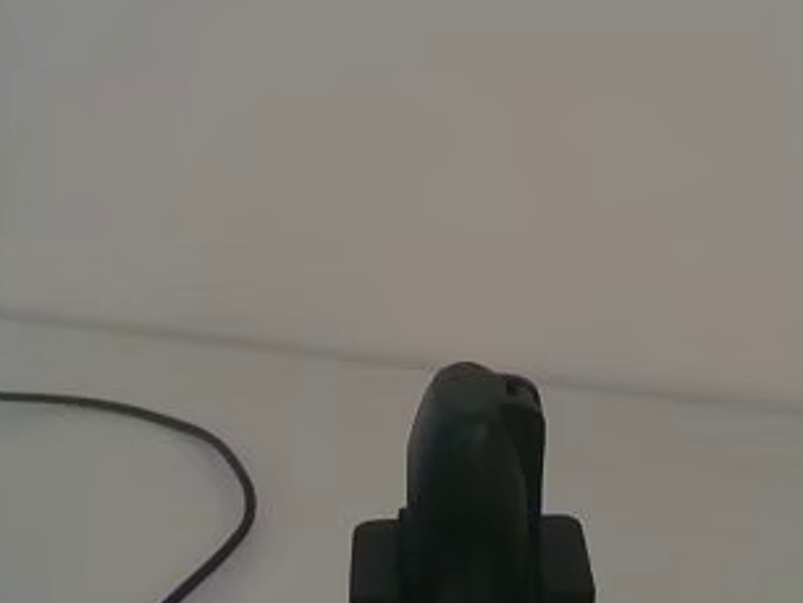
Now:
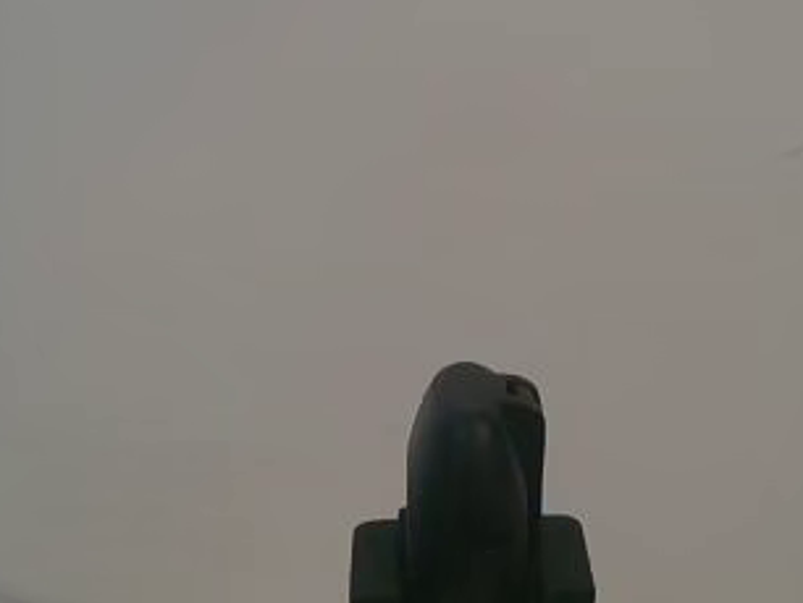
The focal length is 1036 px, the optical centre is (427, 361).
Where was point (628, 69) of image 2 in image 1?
out of view
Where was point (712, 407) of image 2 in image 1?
out of view
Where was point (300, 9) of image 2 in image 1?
out of view
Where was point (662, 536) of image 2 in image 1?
[777, 119]
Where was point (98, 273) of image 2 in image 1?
out of view
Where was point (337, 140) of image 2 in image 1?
out of view
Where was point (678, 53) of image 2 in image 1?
out of view
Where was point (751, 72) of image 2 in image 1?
out of view
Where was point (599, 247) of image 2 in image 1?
out of view
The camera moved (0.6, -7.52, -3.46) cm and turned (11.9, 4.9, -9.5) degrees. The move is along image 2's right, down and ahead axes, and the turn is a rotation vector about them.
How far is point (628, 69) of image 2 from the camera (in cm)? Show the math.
Match in image 1: out of view, so can't triangulate
Estimated depth ~ 47.5 cm
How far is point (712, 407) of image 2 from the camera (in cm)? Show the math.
Match in image 1: out of view, so can't triangulate
Estimated depth ~ 50.4 cm
